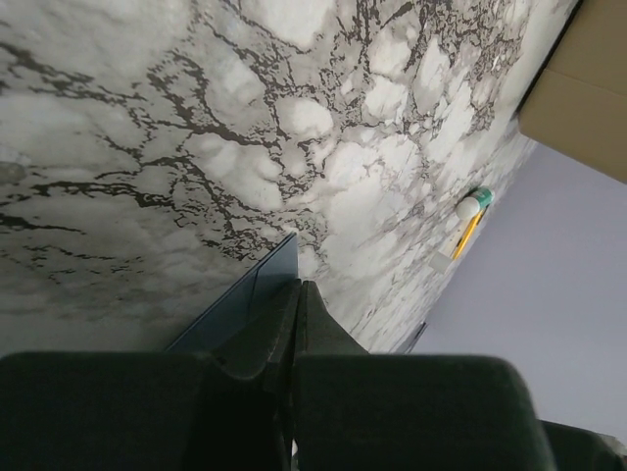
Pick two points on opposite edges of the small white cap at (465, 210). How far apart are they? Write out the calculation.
Physical size ≈ 2.2 cm
Endpoints: (459, 217), (476, 200)
Size in pixels = √((476 − 459)² + (217 − 200)²) = 24 px
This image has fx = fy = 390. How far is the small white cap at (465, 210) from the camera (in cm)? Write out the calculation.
Depth = focal length × physical size ÷ size in pixels = 390 × 2.2 ÷ 24 = 35.8 cm
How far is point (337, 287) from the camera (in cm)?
20.4
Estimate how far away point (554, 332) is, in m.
0.800
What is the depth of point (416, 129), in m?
0.167
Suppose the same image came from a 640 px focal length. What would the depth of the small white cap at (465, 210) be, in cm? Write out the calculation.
Depth = focal length × physical size ÷ size in pixels = 640 × 2.2 ÷ 24 = 58.7 cm
